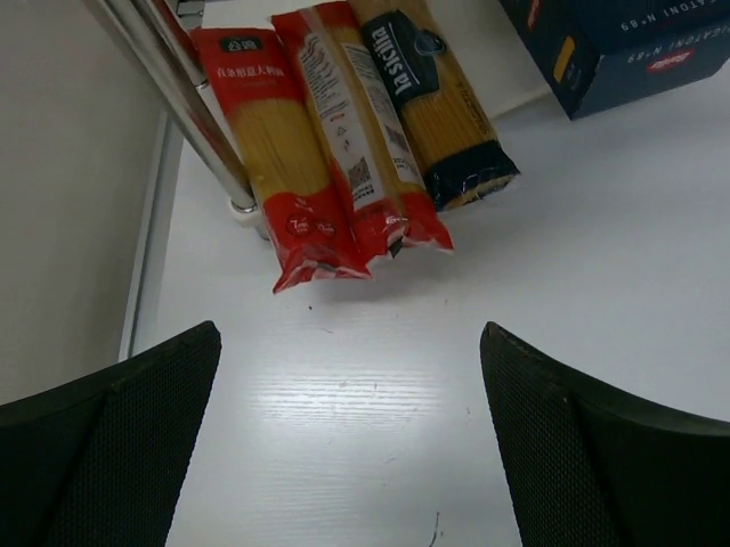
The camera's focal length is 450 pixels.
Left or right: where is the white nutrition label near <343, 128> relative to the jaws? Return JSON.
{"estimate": "left"}
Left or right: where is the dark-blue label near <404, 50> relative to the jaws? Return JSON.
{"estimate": "right"}
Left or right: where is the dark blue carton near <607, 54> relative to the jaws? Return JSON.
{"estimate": "right"}
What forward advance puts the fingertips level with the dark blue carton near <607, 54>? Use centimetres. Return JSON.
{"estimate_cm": 26.7}
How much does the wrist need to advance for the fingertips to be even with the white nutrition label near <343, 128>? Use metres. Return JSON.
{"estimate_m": 0.251}
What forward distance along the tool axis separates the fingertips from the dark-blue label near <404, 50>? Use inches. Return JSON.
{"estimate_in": 13.0}
